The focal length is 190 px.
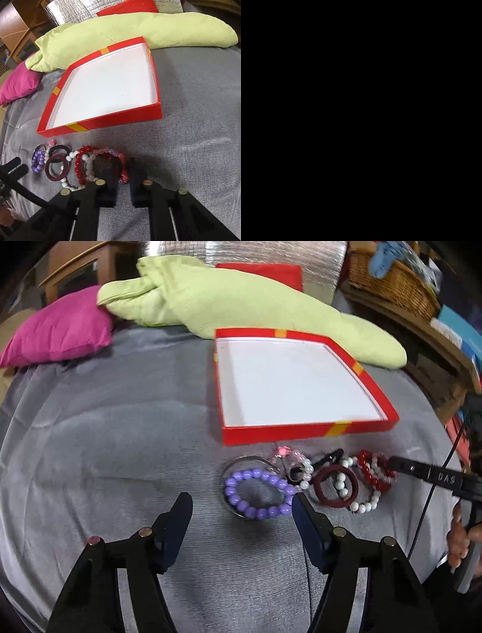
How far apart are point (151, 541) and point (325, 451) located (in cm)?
19.9

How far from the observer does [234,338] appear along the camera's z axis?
0.337m

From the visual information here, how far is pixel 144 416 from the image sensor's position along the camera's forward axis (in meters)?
0.213

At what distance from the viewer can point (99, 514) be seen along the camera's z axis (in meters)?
0.138

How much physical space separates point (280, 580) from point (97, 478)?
0.694 feet

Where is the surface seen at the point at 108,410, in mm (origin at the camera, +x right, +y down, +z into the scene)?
(-193, -55, 216)

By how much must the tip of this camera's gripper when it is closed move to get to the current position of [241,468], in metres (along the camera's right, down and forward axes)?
(0.001, -0.014, 0.055)

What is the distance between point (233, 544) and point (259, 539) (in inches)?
0.89

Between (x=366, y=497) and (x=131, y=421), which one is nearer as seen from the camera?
(x=366, y=497)

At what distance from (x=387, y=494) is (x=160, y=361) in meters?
0.418

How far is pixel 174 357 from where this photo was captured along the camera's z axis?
30.4 cm

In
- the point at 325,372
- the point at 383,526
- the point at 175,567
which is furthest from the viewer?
the point at 325,372

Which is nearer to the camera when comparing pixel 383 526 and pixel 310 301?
pixel 383 526

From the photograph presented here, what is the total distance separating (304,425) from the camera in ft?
0.617

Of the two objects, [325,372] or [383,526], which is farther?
[325,372]

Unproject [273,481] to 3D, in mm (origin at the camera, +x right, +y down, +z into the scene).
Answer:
(30, 31, 166)

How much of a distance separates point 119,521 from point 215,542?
0.094m

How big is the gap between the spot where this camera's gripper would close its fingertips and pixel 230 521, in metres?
0.038

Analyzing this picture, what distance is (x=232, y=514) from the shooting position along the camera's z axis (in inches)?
6.18

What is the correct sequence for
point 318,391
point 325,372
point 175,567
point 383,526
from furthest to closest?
point 325,372 → point 318,391 → point 383,526 → point 175,567

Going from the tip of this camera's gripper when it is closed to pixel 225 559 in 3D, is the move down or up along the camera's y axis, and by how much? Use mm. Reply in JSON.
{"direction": "down", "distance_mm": 58}

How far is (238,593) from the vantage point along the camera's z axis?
11.8 centimetres

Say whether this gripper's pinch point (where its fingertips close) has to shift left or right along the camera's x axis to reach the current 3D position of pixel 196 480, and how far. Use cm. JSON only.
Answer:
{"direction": "left", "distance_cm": 4.2}

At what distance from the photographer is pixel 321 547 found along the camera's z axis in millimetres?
67

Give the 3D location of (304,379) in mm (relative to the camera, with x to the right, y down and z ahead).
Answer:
(104, -110, 272)

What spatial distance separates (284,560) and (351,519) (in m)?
0.084

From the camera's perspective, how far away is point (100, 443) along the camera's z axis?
18.5 centimetres
